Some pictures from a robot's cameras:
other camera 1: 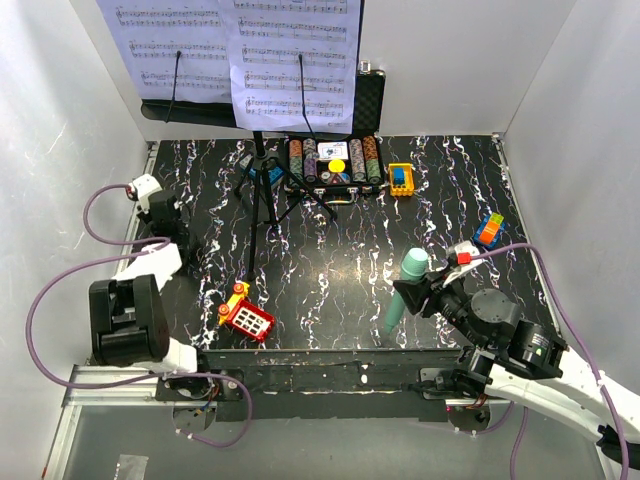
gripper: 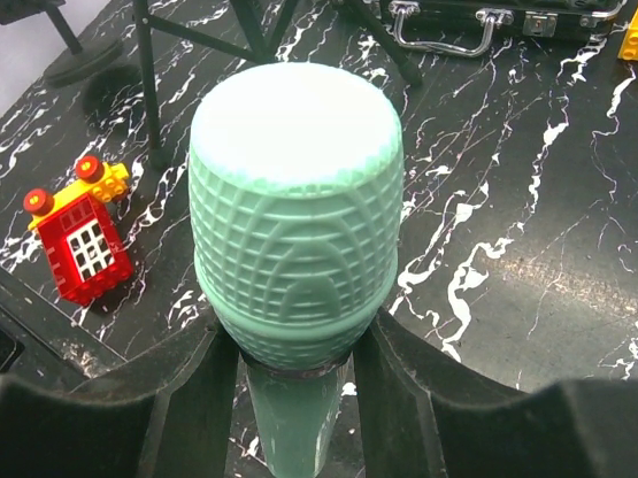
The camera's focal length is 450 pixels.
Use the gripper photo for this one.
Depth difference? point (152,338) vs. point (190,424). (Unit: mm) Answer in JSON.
{"value_mm": 335}
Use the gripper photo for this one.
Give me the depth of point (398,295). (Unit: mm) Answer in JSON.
{"value_mm": 367}
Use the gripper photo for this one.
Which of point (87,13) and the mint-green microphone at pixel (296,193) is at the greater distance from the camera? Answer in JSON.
{"value": "point (87,13)"}
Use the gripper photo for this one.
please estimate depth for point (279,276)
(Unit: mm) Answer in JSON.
{"value_mm": 77}
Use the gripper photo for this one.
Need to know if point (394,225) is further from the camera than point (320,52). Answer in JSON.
{"value": false}
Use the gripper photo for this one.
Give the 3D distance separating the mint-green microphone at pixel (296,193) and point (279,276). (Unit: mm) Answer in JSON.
{"value_mm": 17}
